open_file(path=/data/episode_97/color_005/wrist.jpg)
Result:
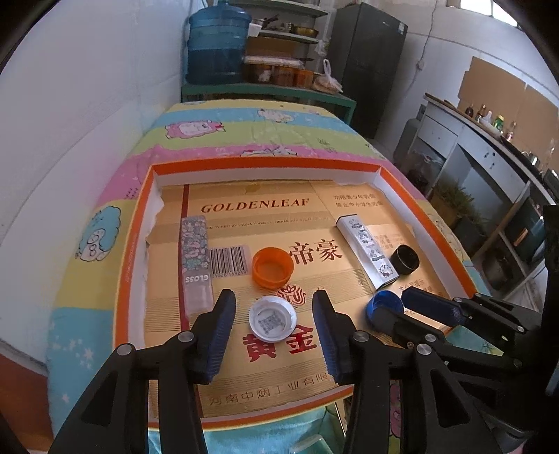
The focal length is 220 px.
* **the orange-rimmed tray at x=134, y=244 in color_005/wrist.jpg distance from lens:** 5 in
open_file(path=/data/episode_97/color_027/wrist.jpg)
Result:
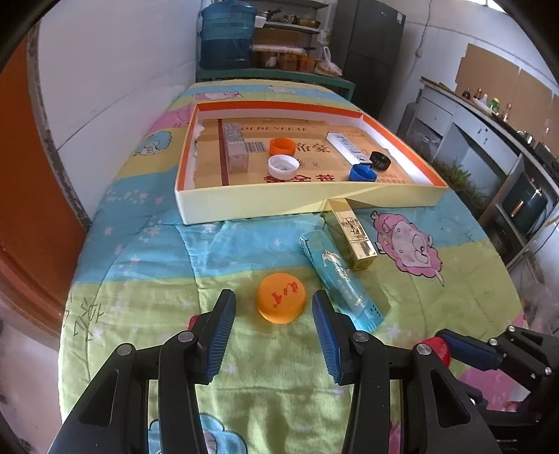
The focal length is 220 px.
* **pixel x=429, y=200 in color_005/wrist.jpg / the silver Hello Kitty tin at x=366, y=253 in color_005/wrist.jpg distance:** 52 in
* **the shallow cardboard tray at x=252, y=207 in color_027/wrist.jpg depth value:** 6 in
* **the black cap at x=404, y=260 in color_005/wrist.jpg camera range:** 7 in
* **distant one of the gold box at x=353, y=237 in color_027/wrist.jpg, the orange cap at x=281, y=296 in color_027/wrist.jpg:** the gold box
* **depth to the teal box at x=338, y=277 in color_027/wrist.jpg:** 5 in
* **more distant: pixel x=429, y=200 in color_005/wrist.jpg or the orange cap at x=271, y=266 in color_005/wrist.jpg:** pixel x=429, y=200 in color_005/wrist.jpg
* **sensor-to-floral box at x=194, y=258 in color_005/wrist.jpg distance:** 6 in
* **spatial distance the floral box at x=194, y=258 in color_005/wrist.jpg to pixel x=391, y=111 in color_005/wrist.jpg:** 97 in
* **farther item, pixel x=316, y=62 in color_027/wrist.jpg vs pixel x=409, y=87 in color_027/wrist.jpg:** pixel x=409, y=87 in color_027/wrist.jpg
